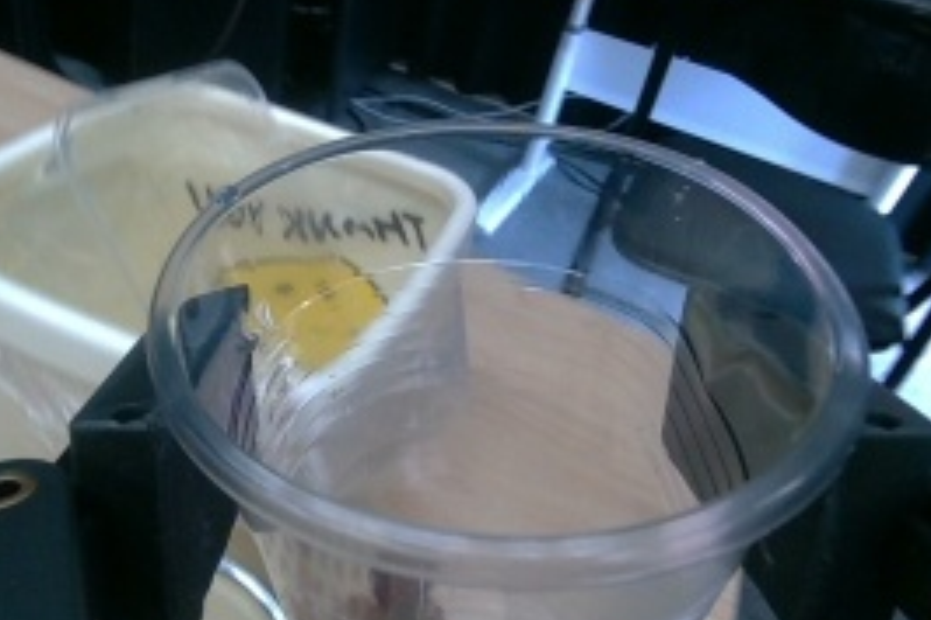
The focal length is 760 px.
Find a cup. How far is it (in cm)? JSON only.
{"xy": [488, 579], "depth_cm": 6.1}
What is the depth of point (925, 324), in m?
0.925
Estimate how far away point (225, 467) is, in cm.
6.8
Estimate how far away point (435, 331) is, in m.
0.153
